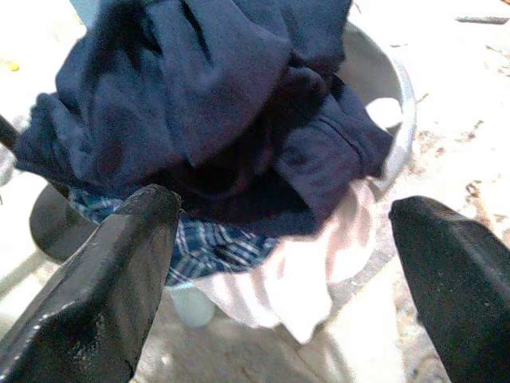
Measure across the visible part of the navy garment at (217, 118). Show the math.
True size ~ 24.0 cm
Edge pixels: (31, 118), (369, 118)
Size in the image = 369 - 31 = 338 px
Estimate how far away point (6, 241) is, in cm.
83.0
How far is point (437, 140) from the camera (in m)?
0.975
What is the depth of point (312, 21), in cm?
20.1
